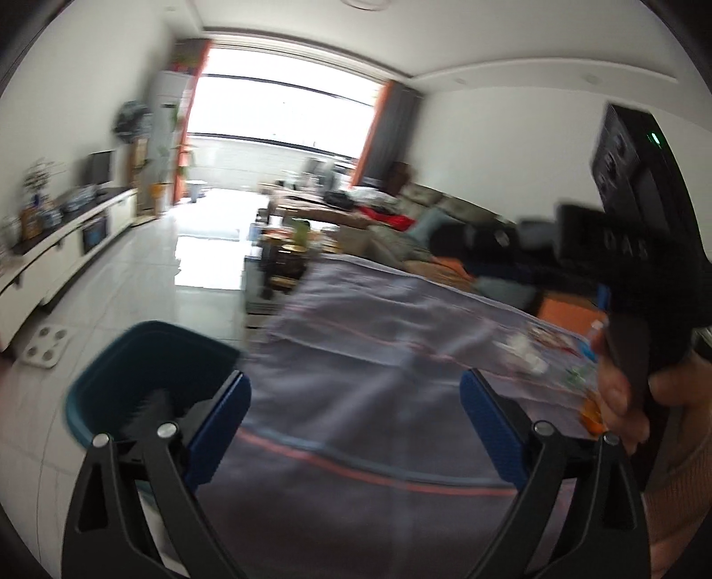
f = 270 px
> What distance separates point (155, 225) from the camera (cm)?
217.9 centimetres or so.
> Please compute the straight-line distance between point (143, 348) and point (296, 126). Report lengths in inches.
Close to 196.3 inches.
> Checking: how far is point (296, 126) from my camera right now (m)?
Looks like 4.100 metres.
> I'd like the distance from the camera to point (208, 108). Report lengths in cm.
Maybe 332.3 centimetres.
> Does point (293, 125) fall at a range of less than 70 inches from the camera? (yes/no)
No.
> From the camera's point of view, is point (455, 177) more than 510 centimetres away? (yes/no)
No.
